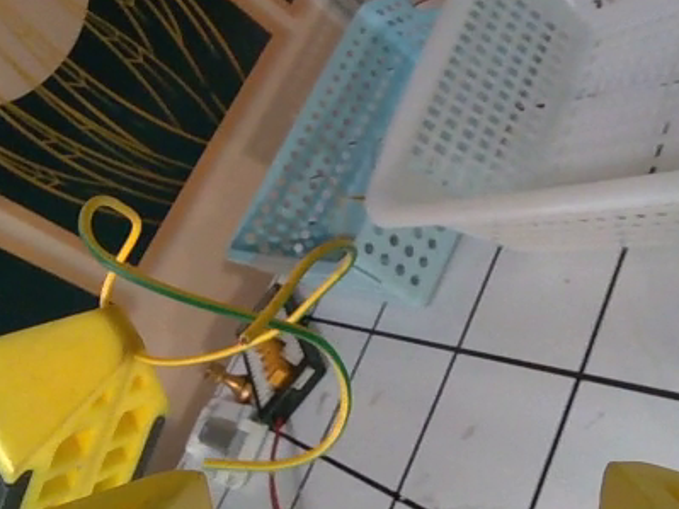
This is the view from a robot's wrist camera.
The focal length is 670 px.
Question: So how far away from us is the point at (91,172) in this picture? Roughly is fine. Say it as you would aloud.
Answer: sixty-nine centimetres

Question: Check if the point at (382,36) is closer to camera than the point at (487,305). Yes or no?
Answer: no

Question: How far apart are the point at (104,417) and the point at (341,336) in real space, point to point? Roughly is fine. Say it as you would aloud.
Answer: forty centimetres

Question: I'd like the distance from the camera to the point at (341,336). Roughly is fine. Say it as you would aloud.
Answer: fifty-six centimetres

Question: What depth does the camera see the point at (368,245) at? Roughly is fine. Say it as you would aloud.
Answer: forty-five centimetres

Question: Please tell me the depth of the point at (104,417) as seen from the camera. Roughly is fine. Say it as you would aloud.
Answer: sixteen centimetres

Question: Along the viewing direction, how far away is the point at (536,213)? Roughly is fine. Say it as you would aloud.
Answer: twenty-nine centimetres

